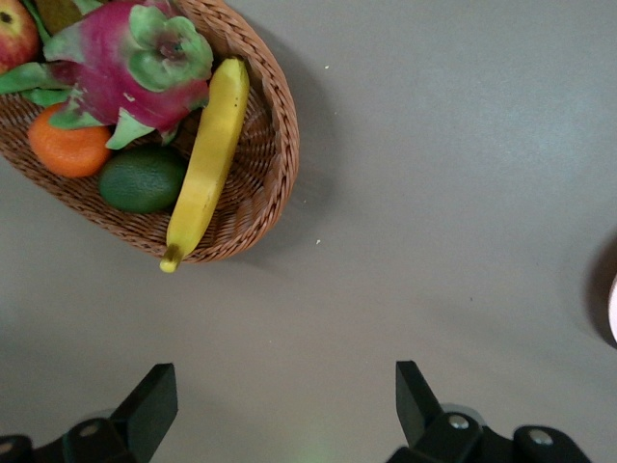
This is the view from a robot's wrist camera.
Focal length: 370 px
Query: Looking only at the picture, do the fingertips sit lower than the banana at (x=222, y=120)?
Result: Yes.
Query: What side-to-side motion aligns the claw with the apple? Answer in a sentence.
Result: To be in line with the apple, the fingertips should slide 23 centimetres left.
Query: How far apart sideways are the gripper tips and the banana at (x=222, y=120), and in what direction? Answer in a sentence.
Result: The lateral move that lines the hand up with the banana is 6 centimetres left.
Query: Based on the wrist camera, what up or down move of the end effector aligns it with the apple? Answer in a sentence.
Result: The tool-frame vertical offset from the gripper line to the apple comes out to 20 centimetres up.
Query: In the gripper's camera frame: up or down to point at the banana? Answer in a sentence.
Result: In my own camera frame, to point at the banana I have to go up.
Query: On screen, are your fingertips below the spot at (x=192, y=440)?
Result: No.
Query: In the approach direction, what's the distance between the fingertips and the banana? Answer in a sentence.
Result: The gripper's remaining advance to be level with the banana is 18 centimetres.
